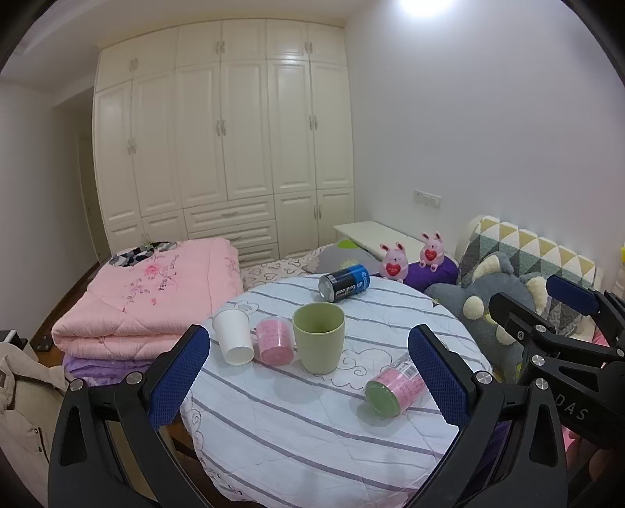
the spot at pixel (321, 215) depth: 223.5 centimeters
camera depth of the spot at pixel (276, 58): 157.1 centimeters
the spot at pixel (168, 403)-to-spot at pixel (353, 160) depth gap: 208.3 centimeters
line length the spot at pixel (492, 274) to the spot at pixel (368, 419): 79.4 centimeters
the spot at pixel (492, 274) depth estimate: 72.4 centimeters
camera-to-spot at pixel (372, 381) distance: 27.4 centimeters
